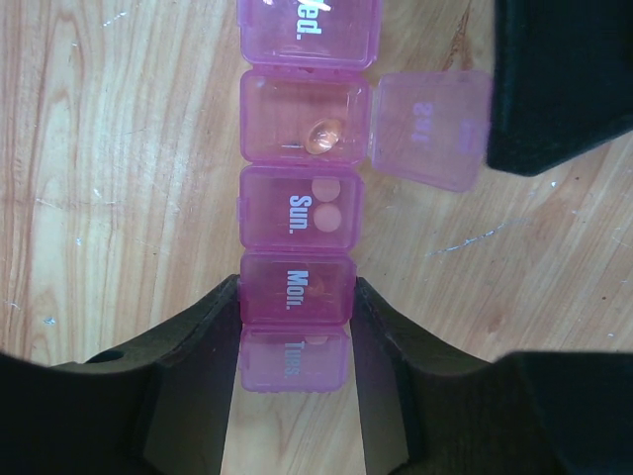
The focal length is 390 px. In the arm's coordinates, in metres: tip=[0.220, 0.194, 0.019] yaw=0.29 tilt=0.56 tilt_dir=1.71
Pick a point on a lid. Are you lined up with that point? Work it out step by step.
Lid: at (311, 34)
Spot straight below the gripper: (296, 285)
Error right in the picture ≈ 0.005 m
Error up in the picture ≈ 0.085 m
Picture right, in the arm's axes = (cos(yaw), sin(yaw)) = (cos(0.29), sin(0.29)) = (0.958, 0.286)
Picture up, in the arm's axes = (-sin(yaw), cos(yaw)) = (-0.286, 0.958)
Move = error right × picture right + error up × picture up = 0.005 × (0.958, 0.286) + 0.085 × (-0.286, 0.958) = (-0.020, 0.083) m
Goal = tip + move = (0.220, 0.194) + (-0.020, 0.083) = (0.200, 0.277) m
Length of the move = √((-0.020)² + 0.083²) = 0.085 m
Lined up (within 0.02 m)? 0.085 ≥ 0.02, so no
